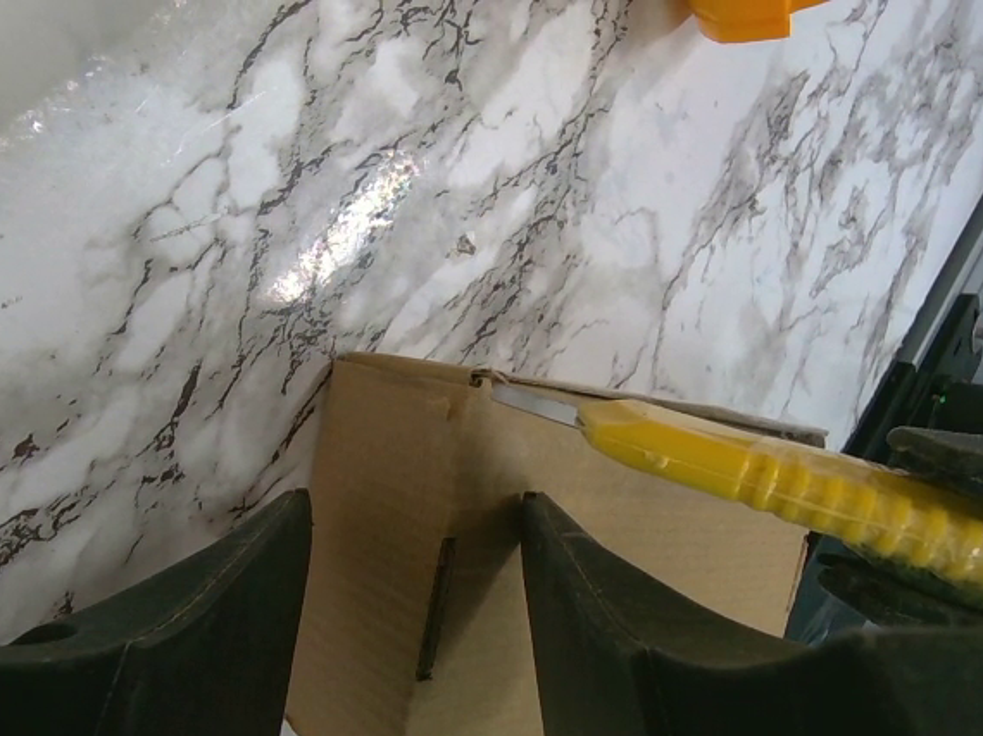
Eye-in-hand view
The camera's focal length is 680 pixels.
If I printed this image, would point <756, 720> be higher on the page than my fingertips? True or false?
False
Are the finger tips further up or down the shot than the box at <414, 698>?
Up
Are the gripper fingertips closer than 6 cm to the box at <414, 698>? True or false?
True
